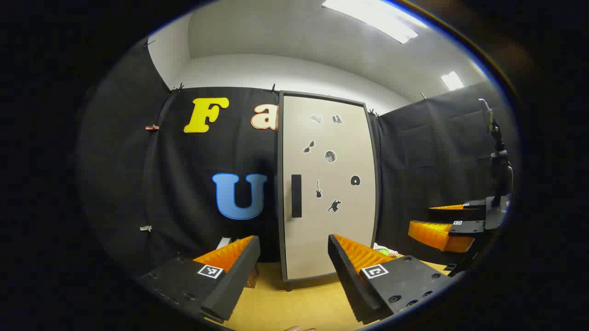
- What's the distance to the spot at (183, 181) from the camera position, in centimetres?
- 68.9 cm.
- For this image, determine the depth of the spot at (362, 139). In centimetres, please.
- 54.1 cm.
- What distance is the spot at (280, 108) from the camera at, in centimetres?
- 50.7 cm.
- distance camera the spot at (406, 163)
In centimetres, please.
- 106.3 cm.
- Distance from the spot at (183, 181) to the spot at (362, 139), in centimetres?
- 95.9 cm.
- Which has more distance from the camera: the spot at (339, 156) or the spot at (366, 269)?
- The spot at (339, 156).
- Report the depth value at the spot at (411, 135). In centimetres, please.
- 102.3 cm.
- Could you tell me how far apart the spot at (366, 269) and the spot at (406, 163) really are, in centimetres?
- 141.5 cm.
